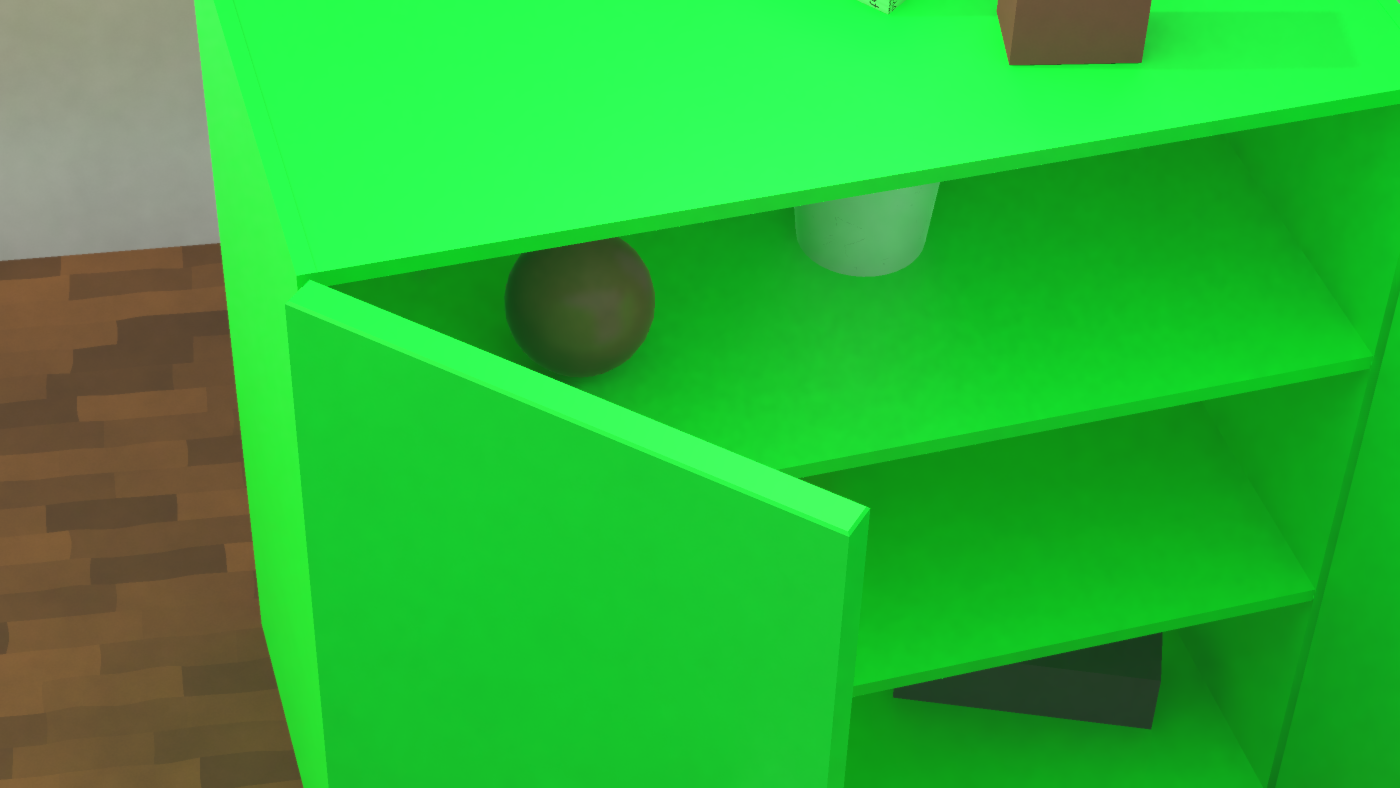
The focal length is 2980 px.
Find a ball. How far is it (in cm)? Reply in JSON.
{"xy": [580, 306], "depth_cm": 109.0}
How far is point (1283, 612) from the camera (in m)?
1.278
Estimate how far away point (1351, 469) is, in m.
1.194
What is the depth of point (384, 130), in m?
1.024
